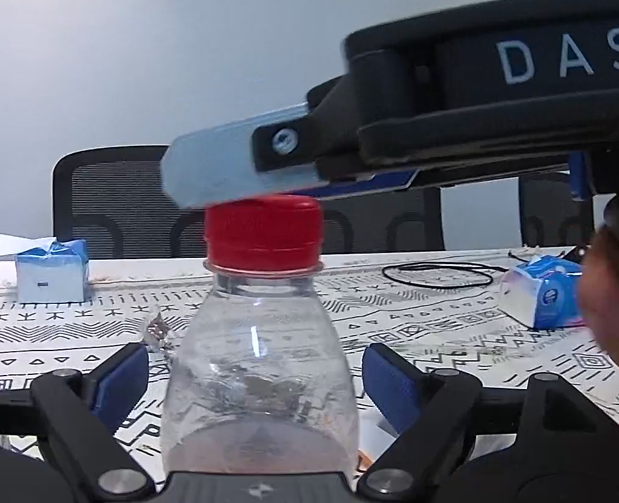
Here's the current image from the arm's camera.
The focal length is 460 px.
1. I want to know how far the point at (x=418, y=265) is from the camera. Answer in centimeters.
96.9
2. Tell me the distance from the camera to the blue packet at (x=542, y=291). Answer in centimeters. If something is missing from the image, reply "N/A".
54.4
3. Give the depth of the blue tissue box at (x=52, y=272) relative to the camera. Answer in centimeters. If something is missing from the image, reply "N/A".
56.8
4. If I drew a straight line from the point at (x=21, y=240) to the point at (x=36, y=158), how long would it be? Answer in centimeters.
107.9
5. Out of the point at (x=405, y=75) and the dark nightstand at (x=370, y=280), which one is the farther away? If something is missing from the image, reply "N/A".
N/A
